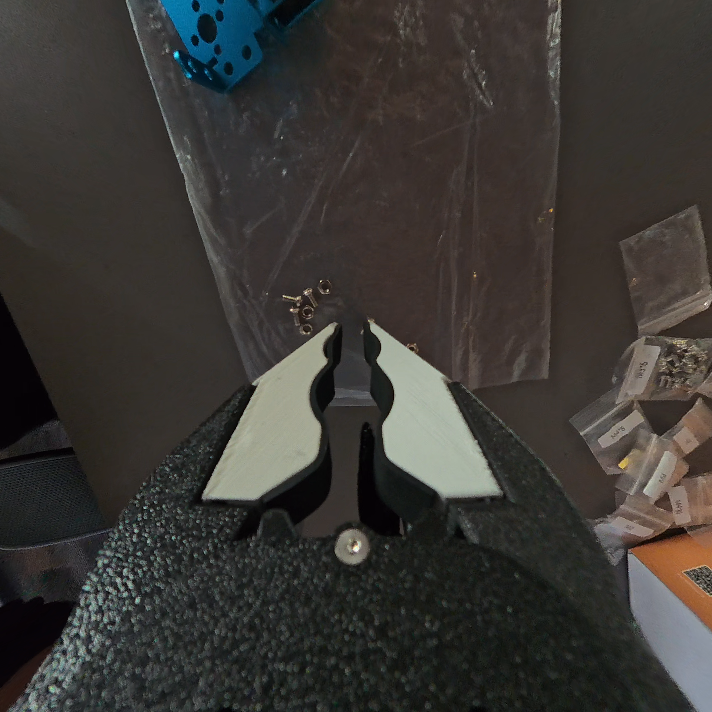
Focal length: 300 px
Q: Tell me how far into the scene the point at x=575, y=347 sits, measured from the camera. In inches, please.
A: 6.8 in
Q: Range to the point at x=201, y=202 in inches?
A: 5.6 in
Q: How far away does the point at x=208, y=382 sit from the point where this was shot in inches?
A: 6.7 in
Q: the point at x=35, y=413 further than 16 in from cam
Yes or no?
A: no
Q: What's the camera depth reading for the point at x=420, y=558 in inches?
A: 2.0 in
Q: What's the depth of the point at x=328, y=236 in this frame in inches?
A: 5.9 in
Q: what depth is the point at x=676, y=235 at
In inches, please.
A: 6.1 in
